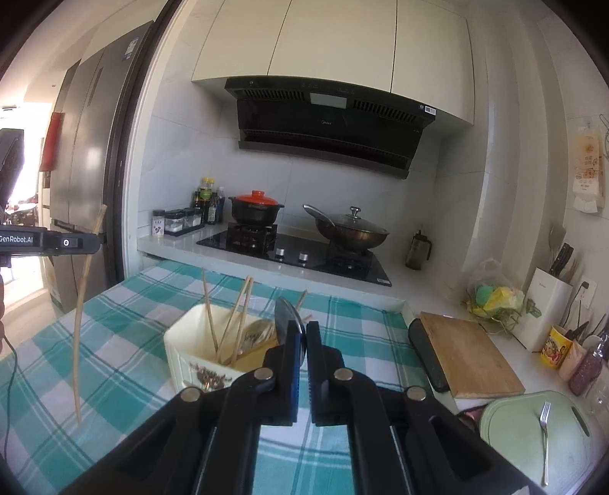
distance between the holder located at (x=190, y=355) and the teal checked cloth located at (x=125, y=336):
27.6cm
depth of the teal checked cloth located at (x=125, y=336):
36.7cm
measured depth of point (x=284, y=280):
73.7cm
depth at the holder located at (x=190, y=355):
24.3cm
the cutting board located at (x=464, y=353) compared to point (x=278, y=133), nearer:
the cutting board located at (x=464, y=353)
